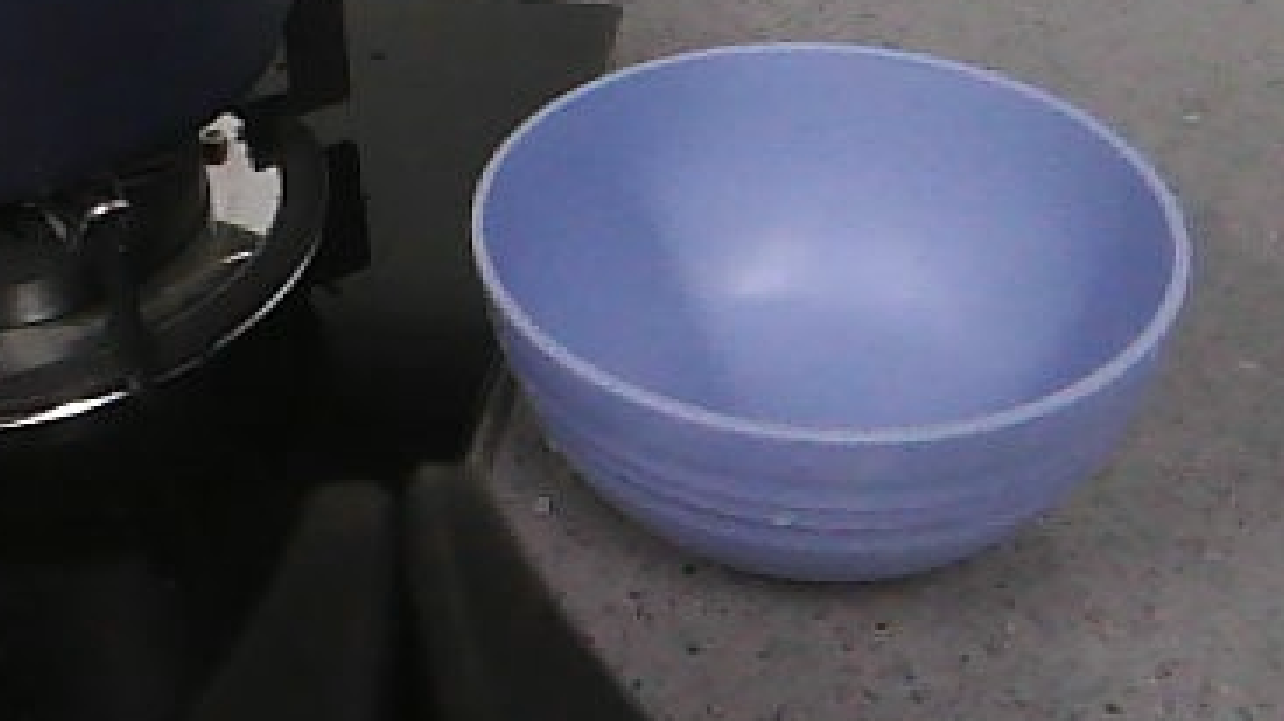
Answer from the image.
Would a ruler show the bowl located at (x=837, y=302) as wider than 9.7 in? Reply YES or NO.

NO

